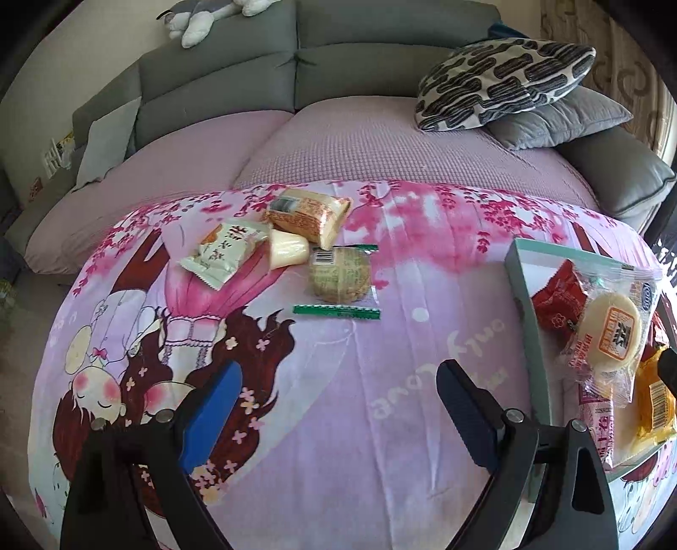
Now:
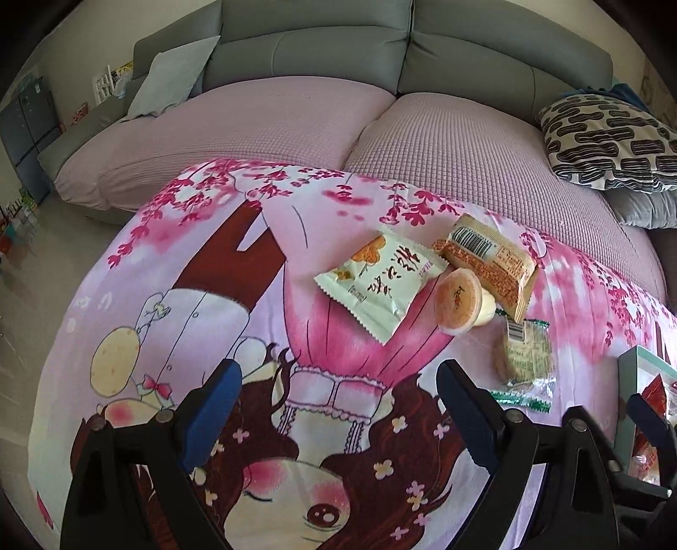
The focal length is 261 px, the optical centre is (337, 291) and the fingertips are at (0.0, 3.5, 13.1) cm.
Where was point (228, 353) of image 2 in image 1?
[135, 319]
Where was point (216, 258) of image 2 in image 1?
[132, 269]
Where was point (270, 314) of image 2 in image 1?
[157, 290]
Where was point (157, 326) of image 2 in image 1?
[100, 318]
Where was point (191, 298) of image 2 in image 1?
[118, 296]
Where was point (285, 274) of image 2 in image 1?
[168, 265]
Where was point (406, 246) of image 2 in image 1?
[238, 225]
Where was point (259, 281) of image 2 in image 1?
[153, 275]
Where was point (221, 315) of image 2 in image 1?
[132, 299]
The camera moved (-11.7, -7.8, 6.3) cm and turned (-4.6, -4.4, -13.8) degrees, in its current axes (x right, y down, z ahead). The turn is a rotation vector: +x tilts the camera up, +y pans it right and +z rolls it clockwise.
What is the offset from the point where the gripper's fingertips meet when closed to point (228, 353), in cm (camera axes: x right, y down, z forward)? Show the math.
Match in image 1: (135, 319)
Lens distortion: too large to triangulate
Depth ≈ 16.1 cm
Right of the camera ≈ -7.3 cm
Down from the camera ≈ 4.1 cm
Offset = (right, down, depth) - fingertips = (-7.3, 4.1, 16.1) - (0.0, 3.5, 13.1) = (-7.3, 0.6, 3.0) cm
Would the fingertips close on that exact spot? no
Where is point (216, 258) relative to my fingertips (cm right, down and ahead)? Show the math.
Match in image 1: (132, 269)
Lens distortion: too large to triangulate
Depth ≈ 20.1 cm
Right of the camera ≈ -10.2 cm
Down from the camera ≈ -2.8 cm
Offset = (right, down, depth) - fingertips = (-10.2, -2.8, 20.1) - (0.0, 3.5, 13.1) = (-10.2, -6.3, 7.0) cm
Would the fingertips close on that exact spot? no
